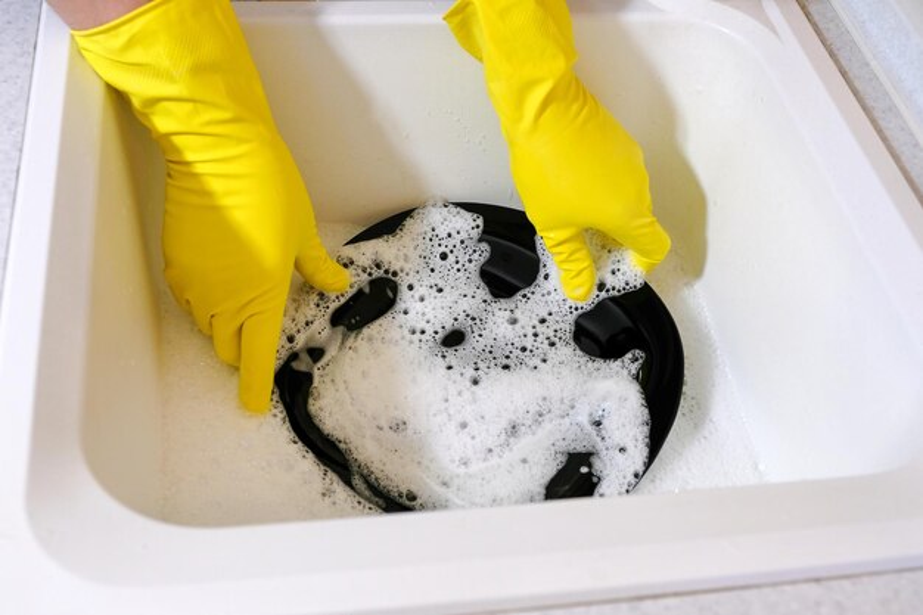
Where along the depth axis is the black pan at [506, 280], counting from the camera, in centimetres? No need to be exact. Say it as you would aloud.
Ninety-three centimetres.
Where along the depth axis is point [538, 351], counting from the camera, in centimetres? No need to be exact. Say it as you would aloud.
Ninety centimetres.
Where along the depth axis is point [798, 254], counting from the camera, in centimetres? No need to be exact. Say it as you would aloud.
Eighty-four centimetres.
Where along the depth axis is point [361, 471], counting from the camera, in centimetres? No need to be exact. Say it as you would aloud.
Eighty-five centimetres.
Where along the depth axis is point [561, 186], counting from the camera, in centimetres? No need to be exact. Say it as you would aloud.
Eighty-six centimetres.
